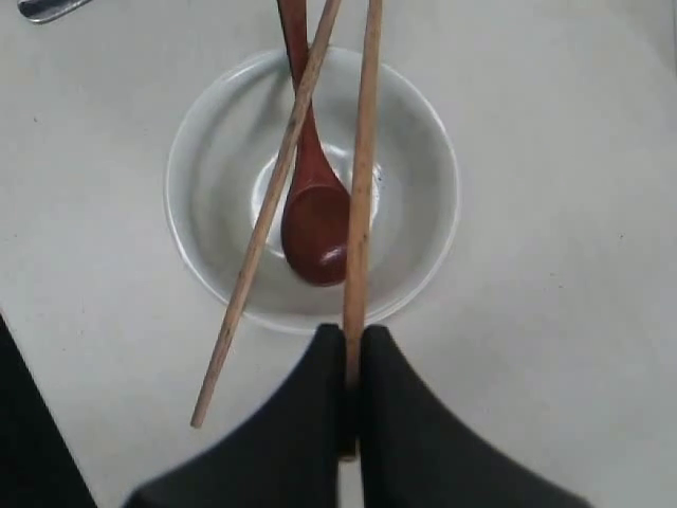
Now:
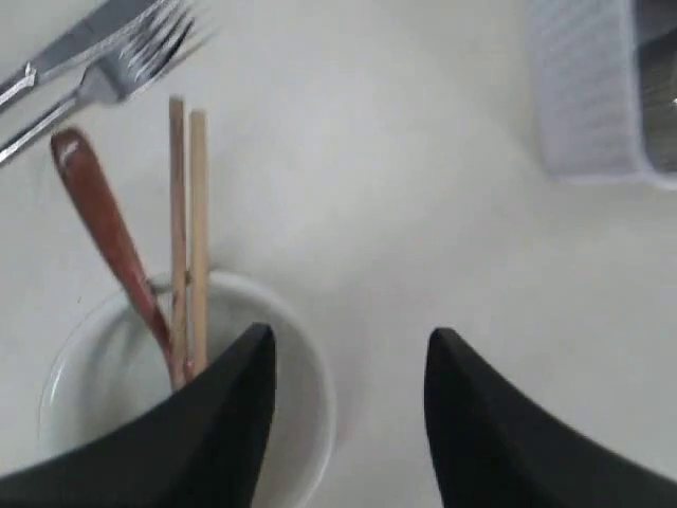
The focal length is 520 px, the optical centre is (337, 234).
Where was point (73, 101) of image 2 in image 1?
out of view
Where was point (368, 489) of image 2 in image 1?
[445, 357]
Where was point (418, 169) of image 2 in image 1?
[554, 52]
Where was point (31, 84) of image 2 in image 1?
out of view
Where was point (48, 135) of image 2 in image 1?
out of view
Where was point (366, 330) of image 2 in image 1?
[473, 197]
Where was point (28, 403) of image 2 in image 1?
[135, 188]
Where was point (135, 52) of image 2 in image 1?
out of view
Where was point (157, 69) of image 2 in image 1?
out of view
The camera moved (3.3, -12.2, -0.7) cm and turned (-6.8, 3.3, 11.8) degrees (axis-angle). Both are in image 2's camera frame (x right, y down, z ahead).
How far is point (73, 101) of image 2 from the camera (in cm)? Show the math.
In image 1: out of view, so can't triangulate
Estimated depth ~ 27.4 cm
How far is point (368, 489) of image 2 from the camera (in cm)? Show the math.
In image 1: (445, 357)
Lens distortion: small
Corrected for the turn = (445, 357) rotated by (6.8, -3.3, -11.8) degrees = (428, 272)
Disparity in y = 272 - 489 = -217 px
Pixels from centre = 272 - 234 = 38 px
Depth = (focal length * move down - pixels from centre * move ahead) / disparity = (520 * (-12.2) - 38 * (-0.7)) / (-217) = (-6344 - (-26.6)) / (-217) = -6317.4 / (-217) = 29.1 cm
